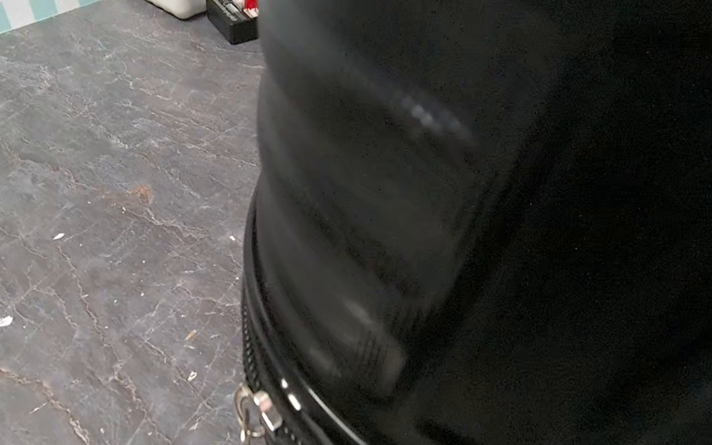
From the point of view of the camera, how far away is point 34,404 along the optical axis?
0.177 metres

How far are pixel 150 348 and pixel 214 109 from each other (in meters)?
0.210

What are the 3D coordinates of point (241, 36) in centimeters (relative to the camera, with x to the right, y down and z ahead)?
(-11.2, -16.6, 43.3)

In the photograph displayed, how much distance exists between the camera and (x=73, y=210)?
26.3cm

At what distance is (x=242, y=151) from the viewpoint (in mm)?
325

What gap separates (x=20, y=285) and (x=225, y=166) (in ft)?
0.496

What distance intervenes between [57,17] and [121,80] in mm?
174

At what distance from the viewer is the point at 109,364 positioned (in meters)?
0.198

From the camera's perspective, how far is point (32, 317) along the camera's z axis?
0.207 metres

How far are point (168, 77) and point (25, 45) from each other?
0.563 ft

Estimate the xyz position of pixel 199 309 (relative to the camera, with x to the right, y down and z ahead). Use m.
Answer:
(-0.084, 0.043, 0.229)

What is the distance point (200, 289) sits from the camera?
238mm

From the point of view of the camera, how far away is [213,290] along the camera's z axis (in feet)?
0.782

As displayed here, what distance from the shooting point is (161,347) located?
0.689 feet

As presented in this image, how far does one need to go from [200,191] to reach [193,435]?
156mm

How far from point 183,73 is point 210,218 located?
7.16 inches

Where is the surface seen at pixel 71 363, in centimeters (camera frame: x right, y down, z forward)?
(-14.0, 6.5, 19.4)

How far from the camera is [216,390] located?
0.657 feet
